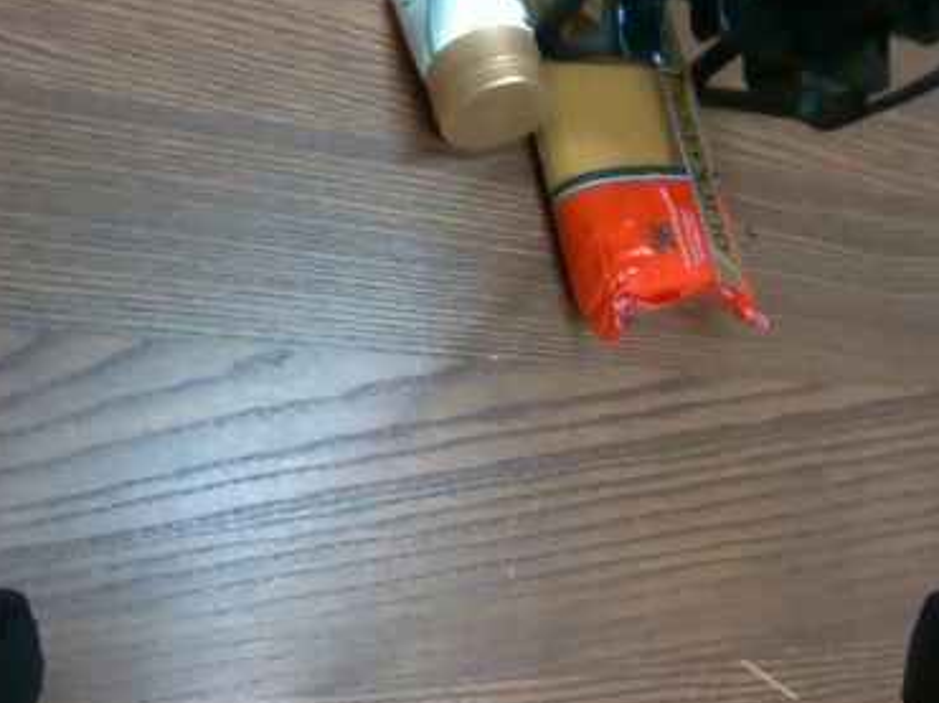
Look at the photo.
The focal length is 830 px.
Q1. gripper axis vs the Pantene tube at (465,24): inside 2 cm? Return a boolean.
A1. false

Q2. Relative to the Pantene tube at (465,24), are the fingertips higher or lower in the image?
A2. lower

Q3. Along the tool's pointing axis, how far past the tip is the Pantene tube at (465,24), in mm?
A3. 268 mm

